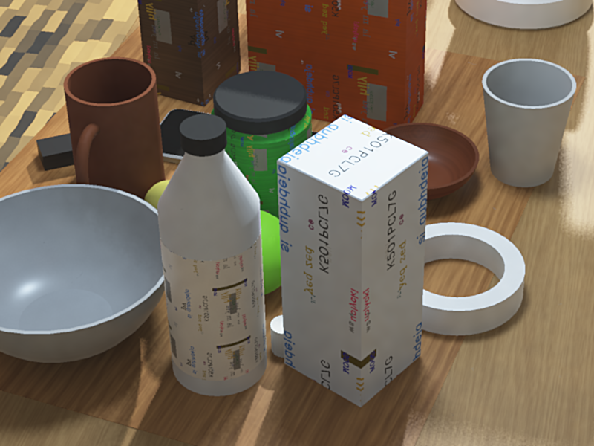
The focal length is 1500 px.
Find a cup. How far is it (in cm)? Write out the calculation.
Position in the image: (523, 128)
Edge pixels: (529, 59), (529, 186)
Span in the image = 186 - 59 = 127 px
Actual span ~ 10.7 cm
Depth = focal length * actual span / span in the image = 1500 * 10.7 / 127 = 126.4 cm
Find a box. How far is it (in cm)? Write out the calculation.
Position in the image: (352, 256)
Edge pixels: (343, 397), (354, 119)
Span in the image = sqrt((354 - 343)**2 + (397 - 119)**2) = 278 px
Actual span ~ 19.8 cm
Depth = focal length * actual span / span in the image = 1500 * 19.8 / 278 = 106.8 cm
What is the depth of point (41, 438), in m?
1.036
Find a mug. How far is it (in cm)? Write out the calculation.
Position in the image: (115, 129)
Edge pixels: (107, 57), (119, 189)
Span in the image = sqrt((119 - 107)**2 + (189 - 57)**2) = 133 px
Actual span ~ 10.8 cm
Depth = focal length * actual span / span in the image = 1500 * 10.8 / 133 = 121.8 cm
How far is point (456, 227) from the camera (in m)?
1.175
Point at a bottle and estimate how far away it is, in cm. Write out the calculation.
Position in the image: (212, 265)
Edge pixels: (162, 257), (261, 252)
Span in the image = sqrt((261 - 162)**2 + (257 - 252)**2) = 99 px
Actual span ~ 6.7 cm
Depth = focal length * actual span / span in the image = 1500 * 6.7 / 99 = 101.5 cm
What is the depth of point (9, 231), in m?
1.153
